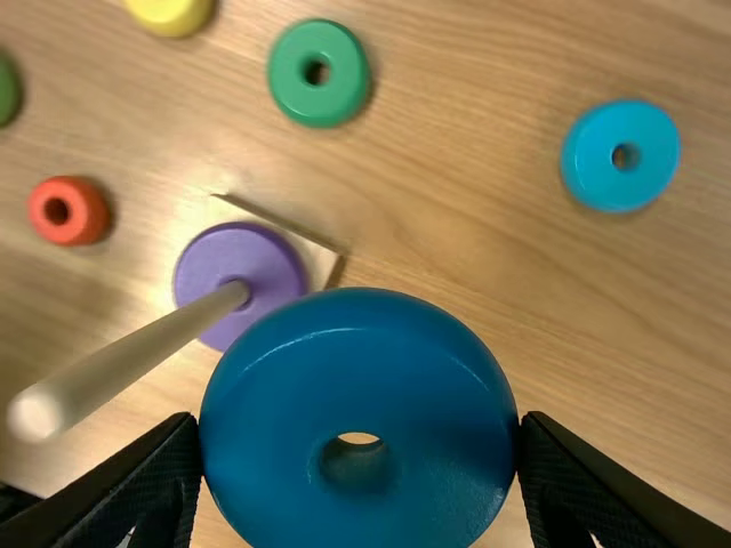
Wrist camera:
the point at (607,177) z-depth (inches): 9.7
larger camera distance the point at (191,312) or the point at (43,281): point at (43,281)
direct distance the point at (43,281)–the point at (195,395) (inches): 5.0
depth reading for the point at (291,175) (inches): 10.8
